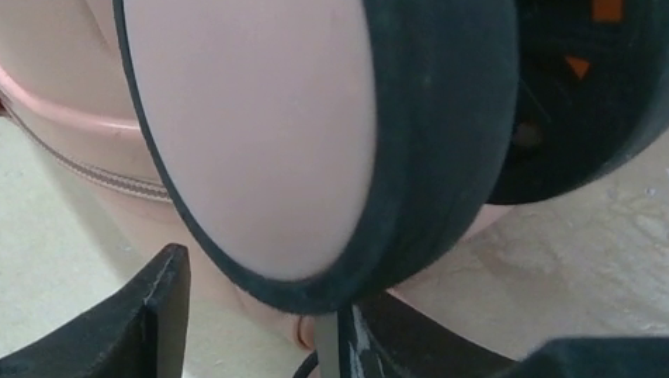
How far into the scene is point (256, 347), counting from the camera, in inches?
About 9.3 in.
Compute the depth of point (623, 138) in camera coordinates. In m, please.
About 0.068 m.
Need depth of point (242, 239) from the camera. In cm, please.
About 6.8 cm.
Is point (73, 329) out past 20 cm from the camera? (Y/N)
N.
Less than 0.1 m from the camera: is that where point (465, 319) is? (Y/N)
N.
